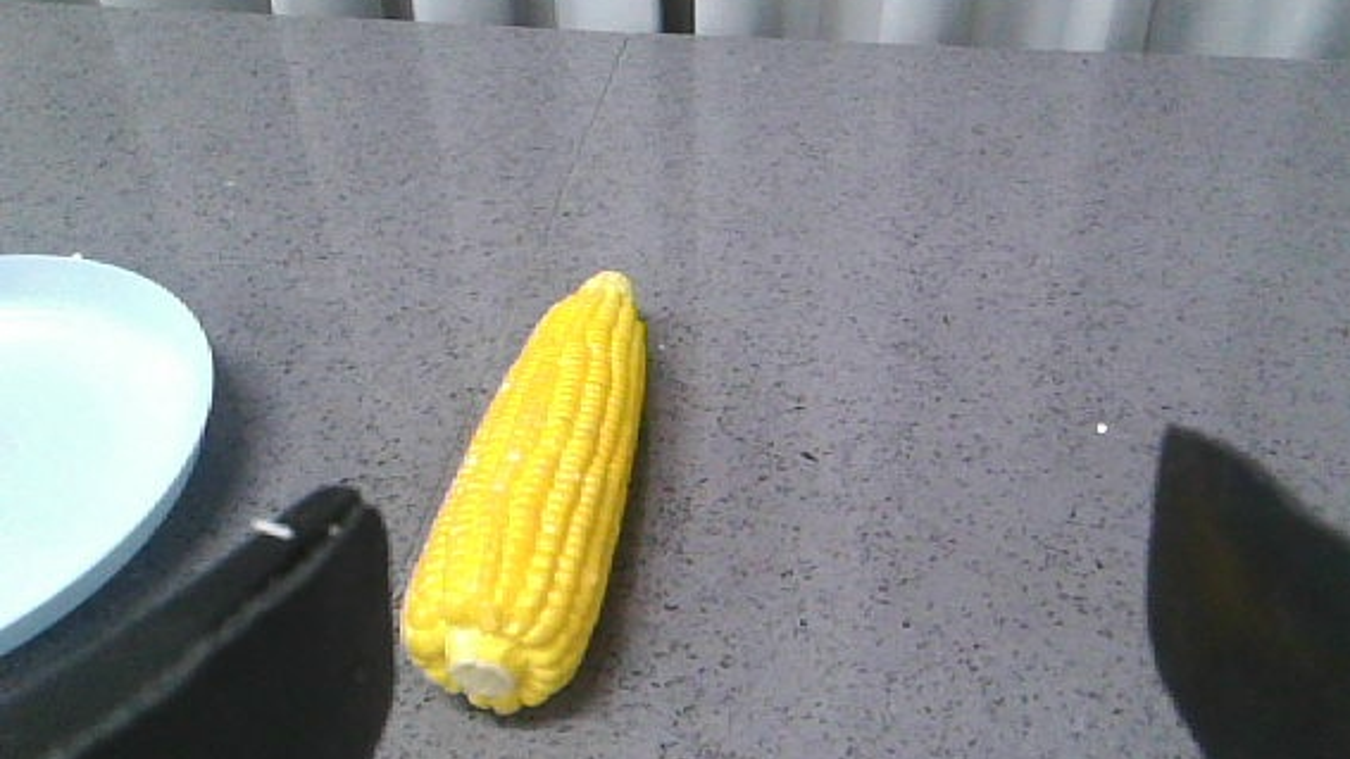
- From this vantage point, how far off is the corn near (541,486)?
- About 33 centimetres.
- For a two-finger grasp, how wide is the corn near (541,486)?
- About 5 centimetres.
